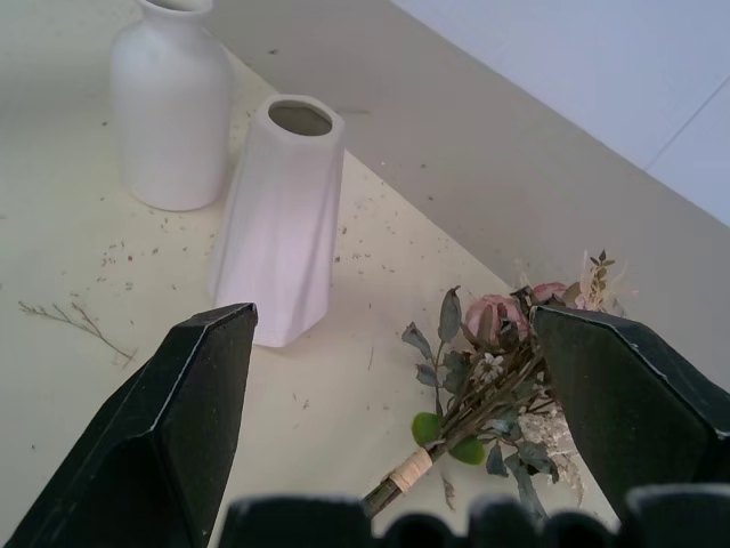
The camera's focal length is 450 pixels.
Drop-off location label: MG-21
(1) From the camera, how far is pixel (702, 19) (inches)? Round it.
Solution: I'd say 21 inches.
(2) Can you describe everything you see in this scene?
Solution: Two white vases, one rounded and one with angular, faceted sides, stand on a pale surface scattered with dry plant crumbs and a small twig. To the right lies a bundle of pink flowers, grey-green leaves and small pale blooms, with its stems wrapped near the bottom. Your dark gripper fingers show at the left, right and bottom of the view.
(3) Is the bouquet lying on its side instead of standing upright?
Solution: Yes, the bouquet is lying down on its side.
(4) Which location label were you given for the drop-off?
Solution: The drop-off location label is MG-21.
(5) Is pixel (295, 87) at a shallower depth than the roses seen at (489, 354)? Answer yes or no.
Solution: No
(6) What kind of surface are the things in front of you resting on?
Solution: They are resting on a flat, pale cream-coloured surface scattered with small bits of debris.
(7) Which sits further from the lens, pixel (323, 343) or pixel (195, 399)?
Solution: The more distant is pixel (323, 343).
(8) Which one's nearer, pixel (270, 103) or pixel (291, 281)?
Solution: Pixel (270, 103) is nearer.
